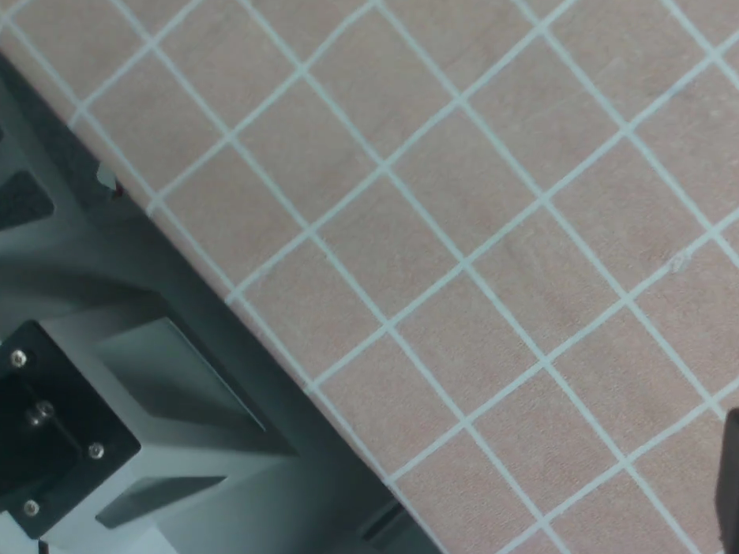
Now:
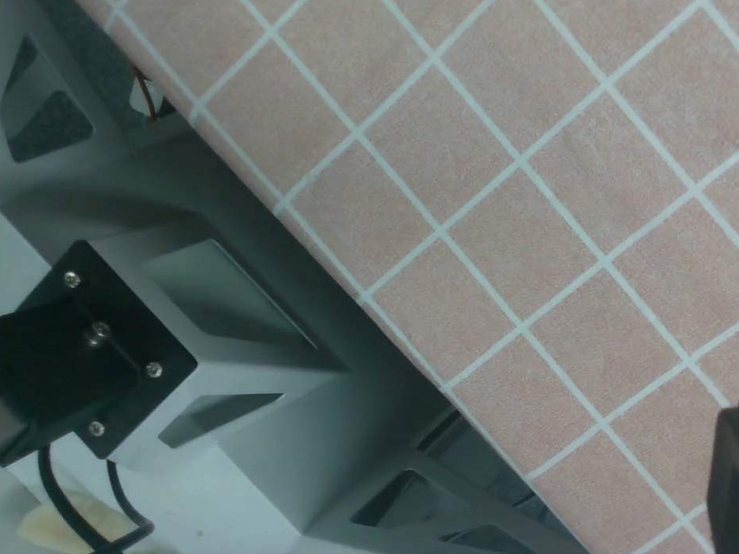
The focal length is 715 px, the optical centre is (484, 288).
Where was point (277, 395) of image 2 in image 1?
[221, 478]
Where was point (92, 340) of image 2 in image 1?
[35, 419]
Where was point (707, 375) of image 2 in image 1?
[643, 477]
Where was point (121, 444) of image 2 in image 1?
[56, 525]
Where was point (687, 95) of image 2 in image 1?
[619, 212]
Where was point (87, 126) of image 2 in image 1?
[48, 204]
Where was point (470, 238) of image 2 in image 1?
[416, 334]
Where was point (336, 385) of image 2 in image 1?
[283, 468]
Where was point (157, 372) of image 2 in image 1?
[99, 453]
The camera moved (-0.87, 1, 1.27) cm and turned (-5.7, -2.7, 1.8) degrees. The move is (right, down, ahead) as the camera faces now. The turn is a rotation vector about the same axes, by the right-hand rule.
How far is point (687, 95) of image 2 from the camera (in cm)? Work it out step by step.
Match in image 1: (619, 212)
Lens distortion: small
With the camera's turn undone = (619, 212) rotated by (5.7, 2.7, -1.8) degrees = (653, 133)
Shift in y = 133 - 95 = 38 px
Pixels from centre = 133 - 288 = -155 px
Depth = (focal length × move down - pixels from centre × move ahead) / shift = (715 × 1 - (-155) × 1.27) / 38 = (715 - (-196.85)) / 38 = 911.85 / 38 = 24.0 cm
